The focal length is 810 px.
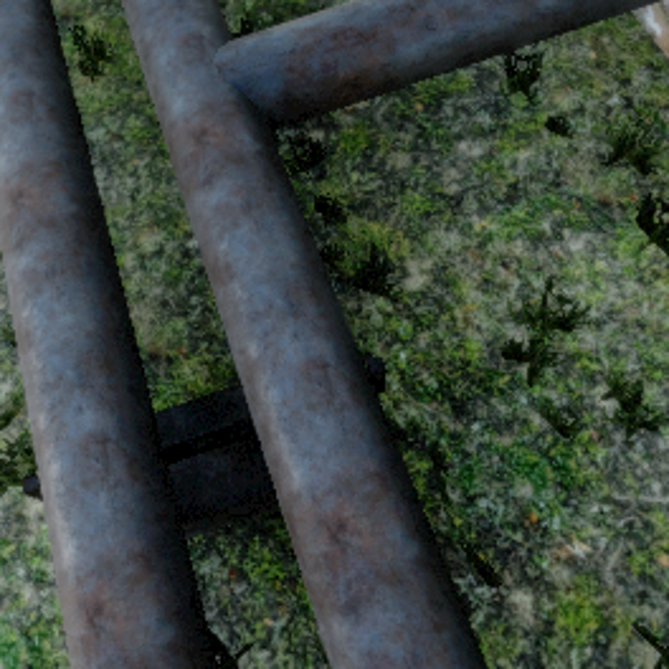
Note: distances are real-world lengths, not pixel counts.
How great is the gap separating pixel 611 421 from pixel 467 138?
1.96 metres

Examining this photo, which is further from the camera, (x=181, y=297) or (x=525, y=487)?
(x=181, y=297)

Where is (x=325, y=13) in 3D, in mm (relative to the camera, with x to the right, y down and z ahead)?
(-45, -1835, 4430)

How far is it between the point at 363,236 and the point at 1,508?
2757mm

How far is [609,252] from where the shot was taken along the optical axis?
17.4 ft

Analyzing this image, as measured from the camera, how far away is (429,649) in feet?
11.2

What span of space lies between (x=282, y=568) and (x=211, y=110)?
2.50 meters

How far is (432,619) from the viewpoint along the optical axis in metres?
3.48

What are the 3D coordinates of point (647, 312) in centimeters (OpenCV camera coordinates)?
(178, -19, 517)

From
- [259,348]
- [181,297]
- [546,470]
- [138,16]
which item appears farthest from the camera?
[181,297]

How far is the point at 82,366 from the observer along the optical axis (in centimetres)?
376

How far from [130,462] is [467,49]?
2.87 meters

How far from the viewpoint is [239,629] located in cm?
466

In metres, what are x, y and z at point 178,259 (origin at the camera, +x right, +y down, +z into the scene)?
(-1.05, -0.51, 5.32)

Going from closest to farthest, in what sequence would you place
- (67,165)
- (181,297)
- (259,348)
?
1. (259,348)
2. (67,165)
3. (181,297)

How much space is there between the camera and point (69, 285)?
389cm

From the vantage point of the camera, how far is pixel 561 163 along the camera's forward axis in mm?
5489

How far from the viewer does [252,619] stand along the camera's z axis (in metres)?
4.68

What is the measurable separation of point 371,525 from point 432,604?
0.35 metres

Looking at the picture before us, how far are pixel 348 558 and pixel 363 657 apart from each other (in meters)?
0.34

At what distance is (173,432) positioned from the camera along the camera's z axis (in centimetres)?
445

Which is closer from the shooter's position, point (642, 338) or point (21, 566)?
point (21, 566)

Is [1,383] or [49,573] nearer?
[49,573]
